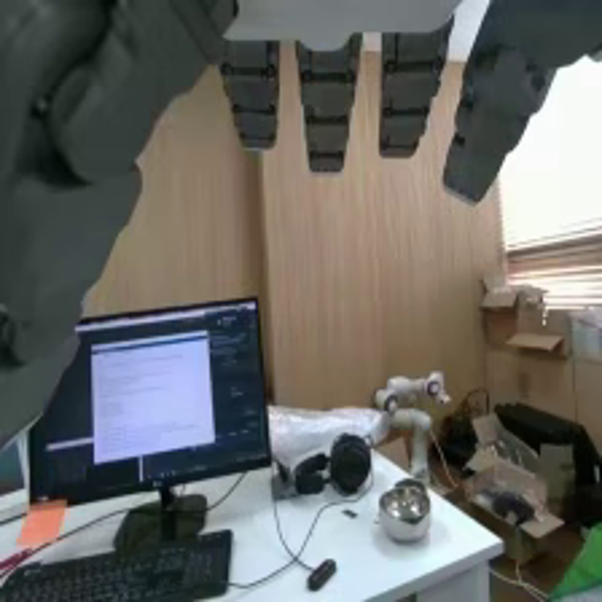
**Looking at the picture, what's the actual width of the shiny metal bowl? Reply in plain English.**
3.9 in wide.

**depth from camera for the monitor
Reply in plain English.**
Depth: 34.7 in.

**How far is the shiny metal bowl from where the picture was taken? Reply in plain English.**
Its depth is about 30.2 in.

